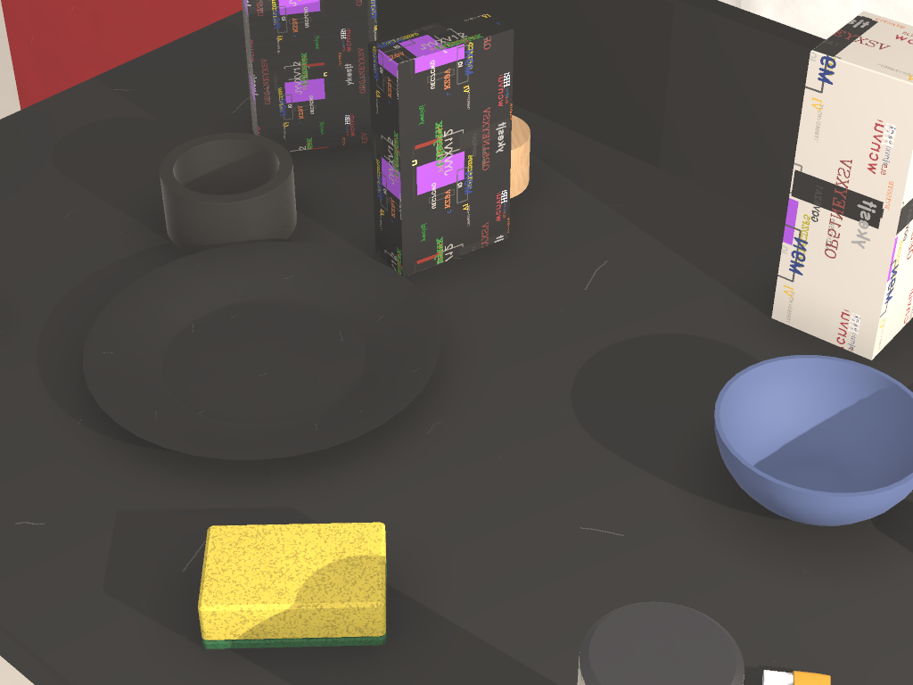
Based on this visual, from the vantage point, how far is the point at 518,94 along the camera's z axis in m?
1.417

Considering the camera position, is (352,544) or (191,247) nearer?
(352,544)

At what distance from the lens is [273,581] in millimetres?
887

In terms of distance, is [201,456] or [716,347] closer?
[201,456]

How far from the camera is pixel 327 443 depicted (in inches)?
39.26

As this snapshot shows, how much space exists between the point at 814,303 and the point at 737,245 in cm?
11.4

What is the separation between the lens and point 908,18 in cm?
210.5

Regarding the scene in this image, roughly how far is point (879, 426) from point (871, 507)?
0.307 feet

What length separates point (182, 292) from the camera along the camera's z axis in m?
1.131

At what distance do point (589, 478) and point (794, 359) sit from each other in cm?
14.5

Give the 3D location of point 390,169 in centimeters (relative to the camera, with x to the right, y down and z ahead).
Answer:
(-4.5, -11.7, 112.3)

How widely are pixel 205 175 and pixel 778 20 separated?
47.07 inches

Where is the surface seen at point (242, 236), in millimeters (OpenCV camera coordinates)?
(-151, -75, 1173)

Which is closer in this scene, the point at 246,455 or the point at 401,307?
the point at 246,455

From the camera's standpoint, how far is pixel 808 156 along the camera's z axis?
1.041 metres

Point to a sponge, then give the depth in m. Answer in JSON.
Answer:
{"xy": [293, 585], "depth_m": 0.885}

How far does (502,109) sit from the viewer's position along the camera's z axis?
1132mm

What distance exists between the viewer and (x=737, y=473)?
0.944m
